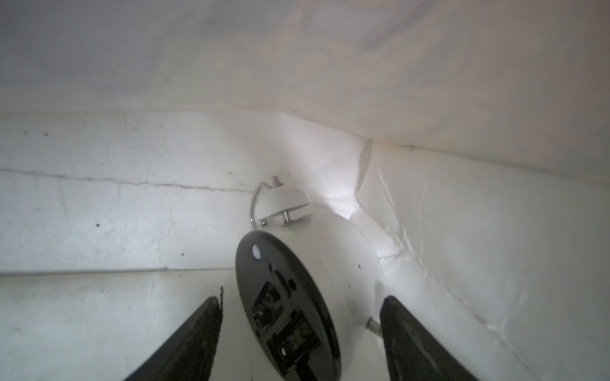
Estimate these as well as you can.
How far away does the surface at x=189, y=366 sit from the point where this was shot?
7.3 cm
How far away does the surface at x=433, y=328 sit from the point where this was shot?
17.9 cm
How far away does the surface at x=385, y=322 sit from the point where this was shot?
9.4 cm
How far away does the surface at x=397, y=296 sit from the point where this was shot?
20.6 cm
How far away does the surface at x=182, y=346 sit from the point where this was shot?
6.8 cm
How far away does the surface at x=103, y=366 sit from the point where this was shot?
10.4 cm
